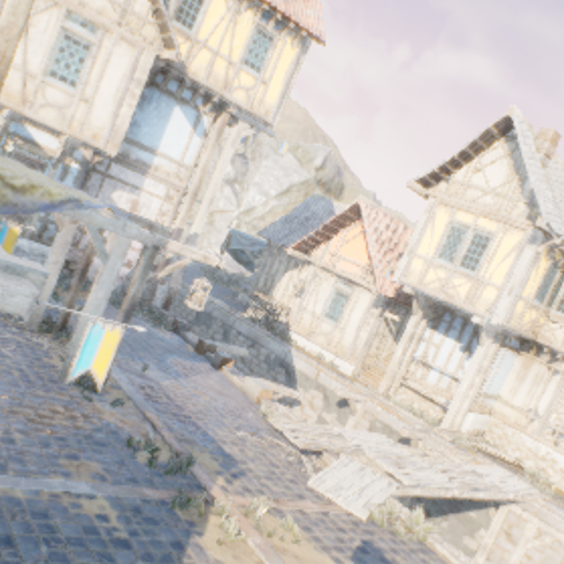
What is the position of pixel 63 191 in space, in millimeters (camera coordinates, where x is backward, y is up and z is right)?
(-10334, 1380, -3377)

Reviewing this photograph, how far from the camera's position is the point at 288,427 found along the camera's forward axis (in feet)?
43.6

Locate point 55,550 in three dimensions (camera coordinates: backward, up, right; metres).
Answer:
(-6.53, -2.76, -2.30)

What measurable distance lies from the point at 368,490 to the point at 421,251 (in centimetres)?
1104

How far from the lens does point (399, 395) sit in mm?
22864

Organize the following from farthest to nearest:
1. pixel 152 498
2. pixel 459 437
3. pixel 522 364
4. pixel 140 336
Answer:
pixel 522 364
pixel 459 437
pixel 140 336
pixel 152 498

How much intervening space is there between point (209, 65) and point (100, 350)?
53.5 feet

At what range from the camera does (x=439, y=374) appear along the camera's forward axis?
72.4ft

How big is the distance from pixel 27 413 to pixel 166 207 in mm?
12092

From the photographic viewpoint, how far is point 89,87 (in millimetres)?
17624

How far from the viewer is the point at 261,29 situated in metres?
20.2

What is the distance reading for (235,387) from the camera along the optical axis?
1580cm

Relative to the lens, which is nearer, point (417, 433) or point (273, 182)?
point (417, 433)

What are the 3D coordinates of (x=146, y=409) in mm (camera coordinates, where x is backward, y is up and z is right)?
(-11523, -2305, -2395)

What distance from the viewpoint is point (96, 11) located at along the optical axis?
57.2 feet

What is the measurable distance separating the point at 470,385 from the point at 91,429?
13.8m

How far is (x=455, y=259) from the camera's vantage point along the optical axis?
20.3 meters

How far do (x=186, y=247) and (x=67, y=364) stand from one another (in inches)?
114

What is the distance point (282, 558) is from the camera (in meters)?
8.11

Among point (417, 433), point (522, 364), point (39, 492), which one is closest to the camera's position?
point (39, 492)

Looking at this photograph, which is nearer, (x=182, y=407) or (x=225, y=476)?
(x=225, y=476)

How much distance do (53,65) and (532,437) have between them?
18.1 metres
